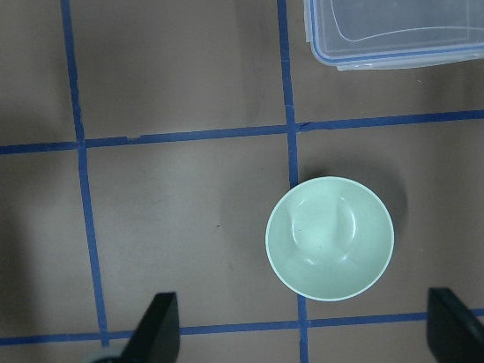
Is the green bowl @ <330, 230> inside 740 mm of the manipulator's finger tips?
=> Yes.
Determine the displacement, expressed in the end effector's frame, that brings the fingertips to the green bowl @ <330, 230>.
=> Right 57 mm, then down 64 mm, then forward 314 mm.
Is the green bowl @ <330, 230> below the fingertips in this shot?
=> No.
